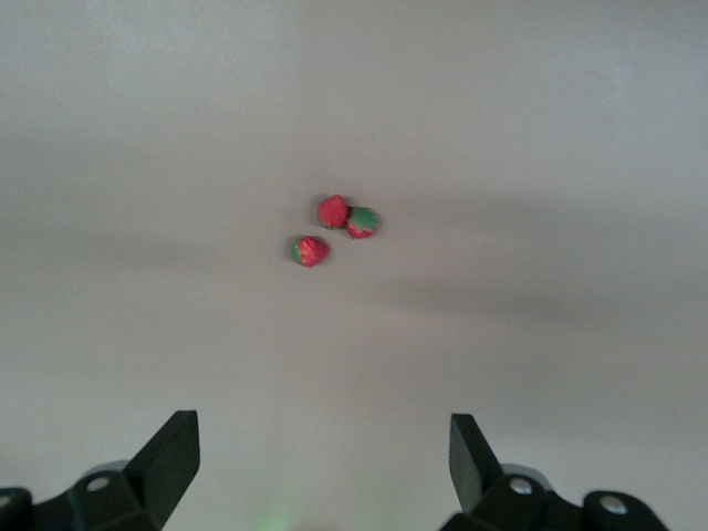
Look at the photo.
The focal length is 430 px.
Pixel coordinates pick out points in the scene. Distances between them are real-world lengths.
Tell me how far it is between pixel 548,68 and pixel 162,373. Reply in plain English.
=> It comes to 21.1 in.
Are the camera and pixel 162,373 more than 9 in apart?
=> yes
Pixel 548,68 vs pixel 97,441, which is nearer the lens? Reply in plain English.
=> Pixel 548,68.
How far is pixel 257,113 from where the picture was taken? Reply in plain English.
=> Roughly 16.1 in.
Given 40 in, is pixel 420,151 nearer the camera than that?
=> yes
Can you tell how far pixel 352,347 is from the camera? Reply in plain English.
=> Close to 19.9 in.
